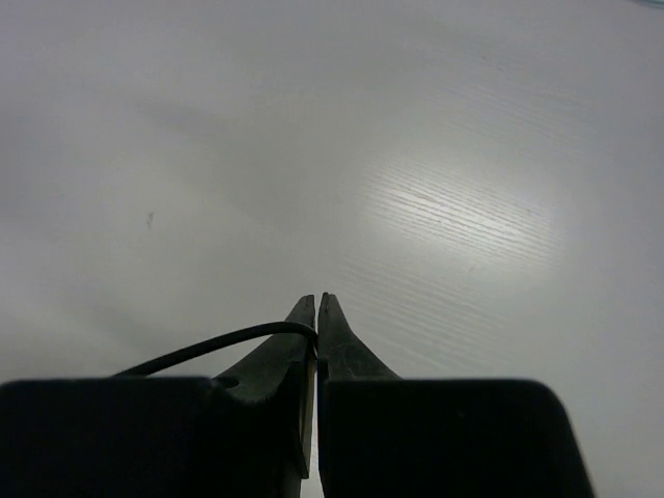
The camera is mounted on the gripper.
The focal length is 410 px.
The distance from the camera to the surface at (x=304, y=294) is 30.7cm.
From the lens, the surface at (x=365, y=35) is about 32.6cm away.
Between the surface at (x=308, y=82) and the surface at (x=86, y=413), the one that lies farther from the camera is the surface at (x=308, y=82).
